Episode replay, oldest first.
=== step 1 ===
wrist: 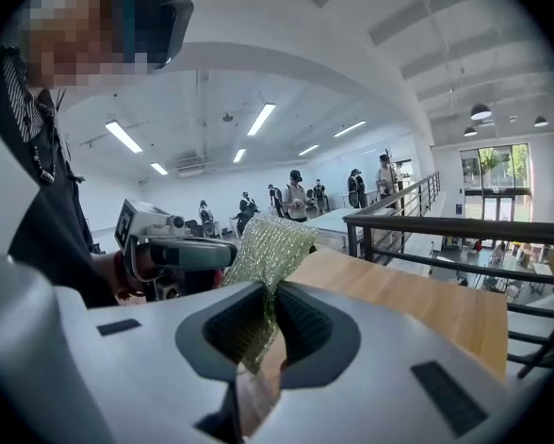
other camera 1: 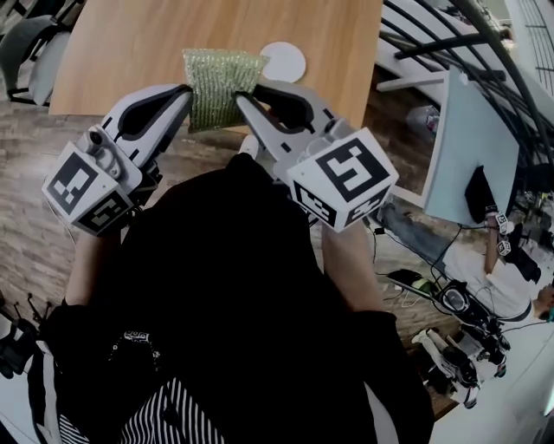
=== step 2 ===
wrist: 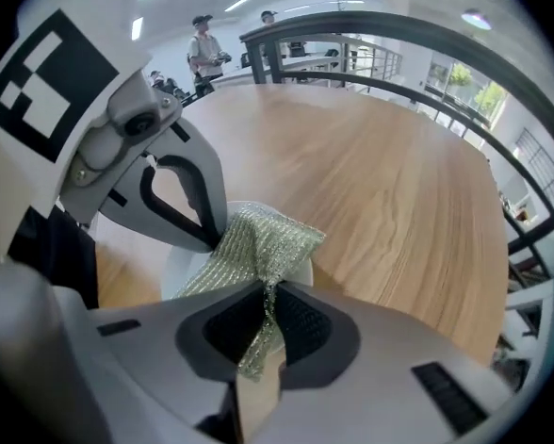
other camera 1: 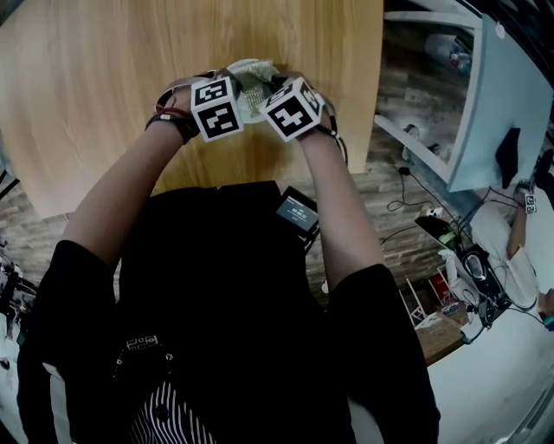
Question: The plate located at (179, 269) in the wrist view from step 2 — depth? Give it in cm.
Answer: Maybe 12.9 cm.

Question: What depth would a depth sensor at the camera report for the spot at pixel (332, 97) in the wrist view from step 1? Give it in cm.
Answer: Somewhere near 293.8 cm.

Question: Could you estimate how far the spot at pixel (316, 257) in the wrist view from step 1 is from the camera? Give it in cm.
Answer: It's roughly 105.7 cm from the lens.

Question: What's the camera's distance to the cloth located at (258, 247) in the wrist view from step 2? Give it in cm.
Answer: 12.0 cm from the camera.

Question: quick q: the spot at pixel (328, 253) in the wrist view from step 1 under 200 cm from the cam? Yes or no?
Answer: Yes

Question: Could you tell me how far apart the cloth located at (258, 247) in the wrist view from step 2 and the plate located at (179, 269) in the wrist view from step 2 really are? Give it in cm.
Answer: ~9.3 cm

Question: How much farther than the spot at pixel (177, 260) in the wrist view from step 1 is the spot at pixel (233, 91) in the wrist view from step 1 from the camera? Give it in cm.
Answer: Around 201.7 cm deeper.

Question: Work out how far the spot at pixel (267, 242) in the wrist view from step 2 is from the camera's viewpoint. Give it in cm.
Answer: Roughly 11.9 cm from the viewpoint.

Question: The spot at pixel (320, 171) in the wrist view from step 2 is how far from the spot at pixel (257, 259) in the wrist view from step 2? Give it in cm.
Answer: About 13.7 cm.

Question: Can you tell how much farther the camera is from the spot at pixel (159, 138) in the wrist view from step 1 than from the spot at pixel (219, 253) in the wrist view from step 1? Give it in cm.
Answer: It's 254.1 cm farther away.

